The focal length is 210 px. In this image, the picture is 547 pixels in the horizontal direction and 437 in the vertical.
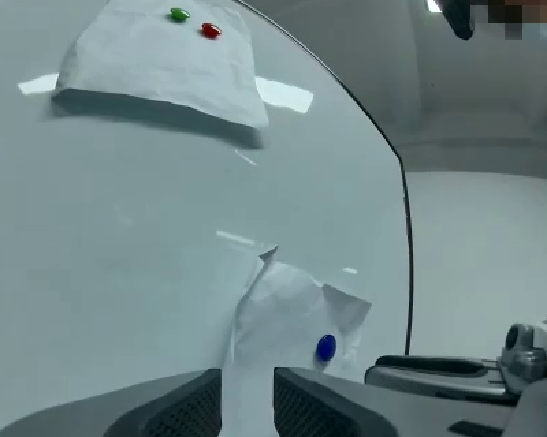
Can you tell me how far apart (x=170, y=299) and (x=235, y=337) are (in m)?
0.059

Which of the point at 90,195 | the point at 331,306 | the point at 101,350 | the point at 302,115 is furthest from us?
the point at 302,115

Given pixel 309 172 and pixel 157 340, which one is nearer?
pixel 157 340

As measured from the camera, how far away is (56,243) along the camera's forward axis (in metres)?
0.086

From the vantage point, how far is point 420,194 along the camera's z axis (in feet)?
4.869

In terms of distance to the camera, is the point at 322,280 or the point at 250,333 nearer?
the point at 250,333

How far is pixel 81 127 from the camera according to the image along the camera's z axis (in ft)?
0.382

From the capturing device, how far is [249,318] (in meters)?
0.149

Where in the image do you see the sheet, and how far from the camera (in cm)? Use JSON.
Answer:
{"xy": [281, 317], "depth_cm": 16.8}

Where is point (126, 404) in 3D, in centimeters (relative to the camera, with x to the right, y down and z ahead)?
(-5.4, 6.6, 4.4)

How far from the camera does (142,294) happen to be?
0.110 metres

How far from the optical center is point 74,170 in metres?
0.106

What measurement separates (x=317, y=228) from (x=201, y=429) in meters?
0.217

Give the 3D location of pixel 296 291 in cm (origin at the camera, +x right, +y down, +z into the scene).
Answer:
(2.3, 6.9, 18.8)

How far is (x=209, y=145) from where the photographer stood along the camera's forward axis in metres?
0.183

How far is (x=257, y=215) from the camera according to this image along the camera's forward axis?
7.52 inches

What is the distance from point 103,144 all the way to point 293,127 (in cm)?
22.1

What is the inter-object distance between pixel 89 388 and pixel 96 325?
0.041m
